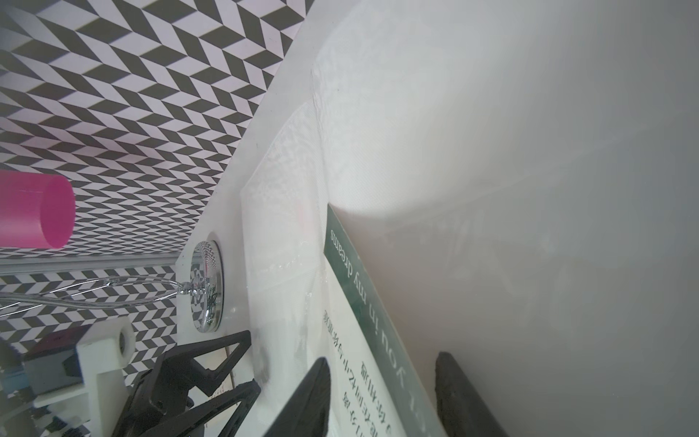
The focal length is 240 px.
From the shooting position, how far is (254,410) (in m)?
0.26

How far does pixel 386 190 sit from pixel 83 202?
25.04 inches

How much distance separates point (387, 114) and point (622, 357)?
125 millimetres

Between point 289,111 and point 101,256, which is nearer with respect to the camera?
point 289,111

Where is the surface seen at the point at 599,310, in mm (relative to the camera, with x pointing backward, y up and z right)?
(-79, -26, 78)

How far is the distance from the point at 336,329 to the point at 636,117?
6.11 inches

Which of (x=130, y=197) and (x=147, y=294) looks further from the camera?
(x=147, y=294)

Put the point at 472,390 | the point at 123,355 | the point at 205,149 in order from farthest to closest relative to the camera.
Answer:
the point at 205,149 > the point at 123,355 > the point at 472,390

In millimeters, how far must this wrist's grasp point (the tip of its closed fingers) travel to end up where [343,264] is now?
54

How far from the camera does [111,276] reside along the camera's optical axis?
70.6cm

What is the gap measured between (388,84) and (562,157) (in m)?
0.09

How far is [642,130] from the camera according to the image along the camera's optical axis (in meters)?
0.07

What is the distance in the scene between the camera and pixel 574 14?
0.278 feet

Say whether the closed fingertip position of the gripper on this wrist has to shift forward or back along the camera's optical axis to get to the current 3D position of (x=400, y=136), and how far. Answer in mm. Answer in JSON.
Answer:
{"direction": "forward", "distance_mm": 29}

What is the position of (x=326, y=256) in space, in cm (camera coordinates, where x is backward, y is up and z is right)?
(-15.8, -2.0, -2.0)

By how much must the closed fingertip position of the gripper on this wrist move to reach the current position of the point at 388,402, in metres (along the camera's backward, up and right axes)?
(-0.005, -0.016, 0.007)

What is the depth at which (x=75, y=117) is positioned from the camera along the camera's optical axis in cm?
30.8

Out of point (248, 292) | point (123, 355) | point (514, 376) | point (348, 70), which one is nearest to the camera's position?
point (514, 376)

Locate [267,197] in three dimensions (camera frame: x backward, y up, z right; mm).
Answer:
(-264, 27, -97)

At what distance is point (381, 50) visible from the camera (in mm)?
135

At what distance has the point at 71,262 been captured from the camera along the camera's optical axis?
66.6 cm

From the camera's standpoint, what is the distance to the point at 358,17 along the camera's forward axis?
0.15 metres

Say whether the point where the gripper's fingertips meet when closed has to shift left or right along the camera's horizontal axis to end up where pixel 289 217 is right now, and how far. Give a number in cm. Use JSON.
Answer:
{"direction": "left", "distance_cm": 6.4}

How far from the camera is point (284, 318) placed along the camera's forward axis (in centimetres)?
21.8

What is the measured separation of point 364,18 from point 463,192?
0.388ft

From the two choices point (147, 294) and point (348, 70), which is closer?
point (348, 70)

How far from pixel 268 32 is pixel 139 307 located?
2.740 feet
